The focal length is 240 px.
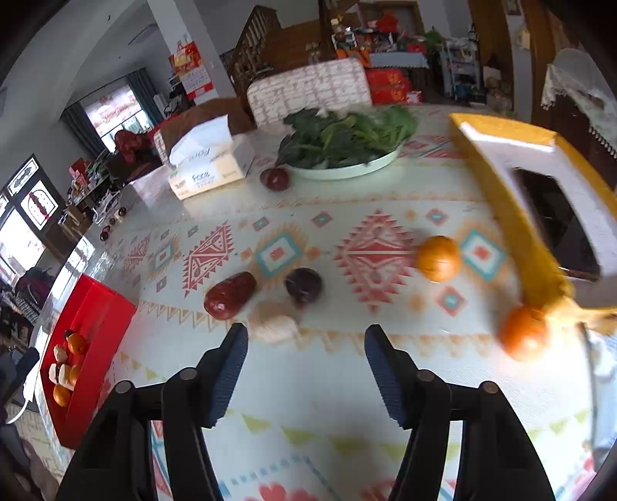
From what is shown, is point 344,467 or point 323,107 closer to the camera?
point 344,467

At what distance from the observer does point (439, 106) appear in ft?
1.27

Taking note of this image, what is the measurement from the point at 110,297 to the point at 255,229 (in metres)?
0.26

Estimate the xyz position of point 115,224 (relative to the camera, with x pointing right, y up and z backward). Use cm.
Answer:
(-52.6, 11.6, -49.5)

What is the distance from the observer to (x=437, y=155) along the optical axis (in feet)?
0.85

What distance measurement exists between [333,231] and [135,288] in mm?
278

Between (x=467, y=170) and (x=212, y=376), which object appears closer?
(x=212, y=376)

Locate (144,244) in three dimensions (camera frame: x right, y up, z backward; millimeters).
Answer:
(-274, 37, -339)

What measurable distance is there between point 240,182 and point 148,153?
3.79 m

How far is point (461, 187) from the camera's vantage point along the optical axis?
211mm

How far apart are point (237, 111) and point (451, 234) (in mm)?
855

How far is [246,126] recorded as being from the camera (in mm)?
755

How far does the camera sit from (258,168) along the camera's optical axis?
366 millimetres

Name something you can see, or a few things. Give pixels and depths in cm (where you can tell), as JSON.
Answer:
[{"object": "red date", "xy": [230, 295], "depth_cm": 17.8}, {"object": "dark plum", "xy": [304, 285], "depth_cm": 16.8}, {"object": "red fruit", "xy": [275, 178], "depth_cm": 27.6}, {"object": "beige cake", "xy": [275, 323], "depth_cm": 16.3}, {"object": "tissue box", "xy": [212, 170], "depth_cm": 33.4}, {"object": "yellow box", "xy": [513, 216]}]

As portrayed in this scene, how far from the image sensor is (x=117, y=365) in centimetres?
19.3

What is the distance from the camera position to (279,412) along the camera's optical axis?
0.13 meters

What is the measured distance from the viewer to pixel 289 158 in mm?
286

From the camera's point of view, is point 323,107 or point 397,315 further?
point 323,107
